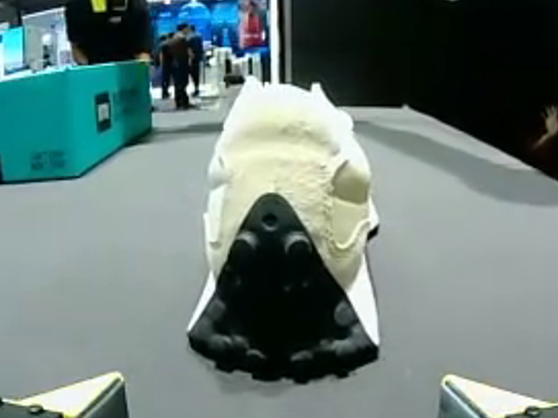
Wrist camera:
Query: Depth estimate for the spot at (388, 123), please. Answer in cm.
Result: roughly 84.2 centimeters
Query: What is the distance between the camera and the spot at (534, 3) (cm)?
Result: roughly 205.6 centimeters
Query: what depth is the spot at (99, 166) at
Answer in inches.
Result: roughly 22.4 inches
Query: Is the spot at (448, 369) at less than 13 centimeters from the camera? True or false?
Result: false
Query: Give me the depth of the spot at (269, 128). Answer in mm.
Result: roughly 160 millimeters
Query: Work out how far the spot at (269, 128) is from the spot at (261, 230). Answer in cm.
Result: roughly 3.8 centimeters
